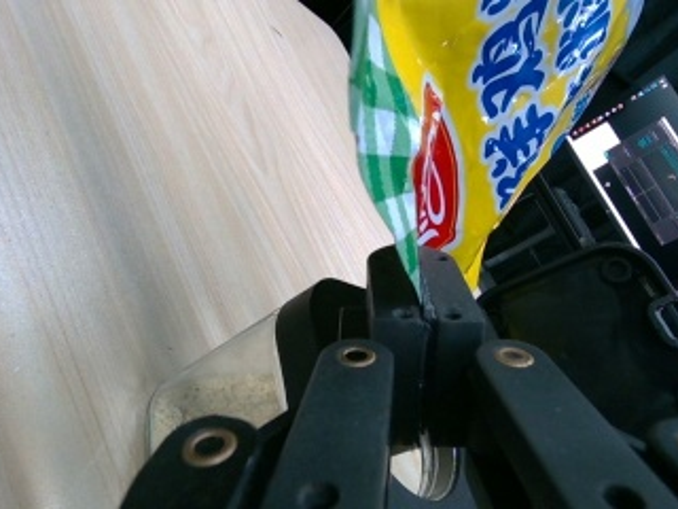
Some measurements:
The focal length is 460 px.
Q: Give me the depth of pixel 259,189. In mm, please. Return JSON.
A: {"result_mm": 294}
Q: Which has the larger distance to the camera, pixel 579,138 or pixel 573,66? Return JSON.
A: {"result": "pixel 579,138"}
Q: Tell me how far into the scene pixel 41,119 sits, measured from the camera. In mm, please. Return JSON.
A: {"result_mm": 191}
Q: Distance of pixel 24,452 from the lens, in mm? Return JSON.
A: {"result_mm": 131}
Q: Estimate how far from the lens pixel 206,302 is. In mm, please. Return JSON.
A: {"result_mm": 211}
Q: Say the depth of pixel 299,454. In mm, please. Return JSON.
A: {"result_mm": 52}
